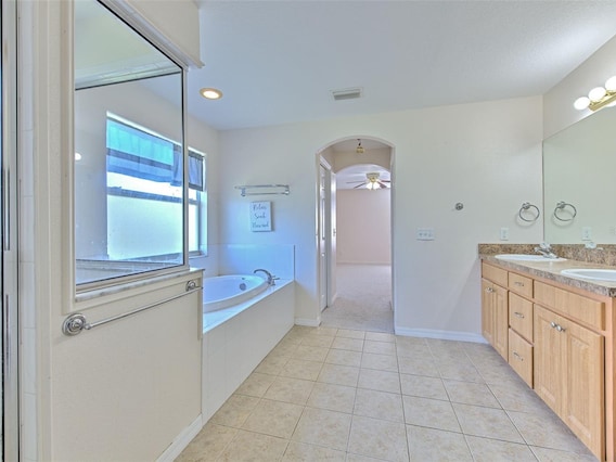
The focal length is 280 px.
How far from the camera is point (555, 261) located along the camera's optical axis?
7.50 ft

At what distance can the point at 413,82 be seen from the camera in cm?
242

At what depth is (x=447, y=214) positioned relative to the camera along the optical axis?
116 inches

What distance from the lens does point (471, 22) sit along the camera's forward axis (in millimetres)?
1705

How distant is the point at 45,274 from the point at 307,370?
1.94 meters

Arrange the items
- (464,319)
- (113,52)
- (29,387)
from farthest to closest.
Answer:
(464,319) > (113,52) > (29,387)

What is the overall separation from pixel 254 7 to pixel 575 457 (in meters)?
2.89

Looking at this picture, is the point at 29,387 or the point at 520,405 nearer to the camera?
the point at 29,387

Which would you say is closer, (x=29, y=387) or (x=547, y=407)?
(x=29, y=387)

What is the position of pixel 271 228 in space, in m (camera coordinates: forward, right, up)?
(3.40, -0.44, 0.03)

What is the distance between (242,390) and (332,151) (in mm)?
3421

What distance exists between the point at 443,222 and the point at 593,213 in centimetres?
110

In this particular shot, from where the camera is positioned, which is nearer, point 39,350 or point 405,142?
point 39,350

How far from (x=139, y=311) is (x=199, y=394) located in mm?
720

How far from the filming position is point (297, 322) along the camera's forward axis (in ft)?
11.1

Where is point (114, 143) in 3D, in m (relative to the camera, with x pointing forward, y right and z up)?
(1.66, -1.16, 0.52)

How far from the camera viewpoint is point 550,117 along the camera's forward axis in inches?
104

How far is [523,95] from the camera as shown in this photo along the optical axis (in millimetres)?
2732

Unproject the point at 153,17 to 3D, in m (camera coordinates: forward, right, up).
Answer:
(1.26, -0.70, 0.96)

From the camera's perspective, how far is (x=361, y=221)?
9044mm

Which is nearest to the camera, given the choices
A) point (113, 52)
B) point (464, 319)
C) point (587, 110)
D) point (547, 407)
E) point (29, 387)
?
point (29, 387)

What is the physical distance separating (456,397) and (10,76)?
277 centimetres

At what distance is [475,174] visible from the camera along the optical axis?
289 cm
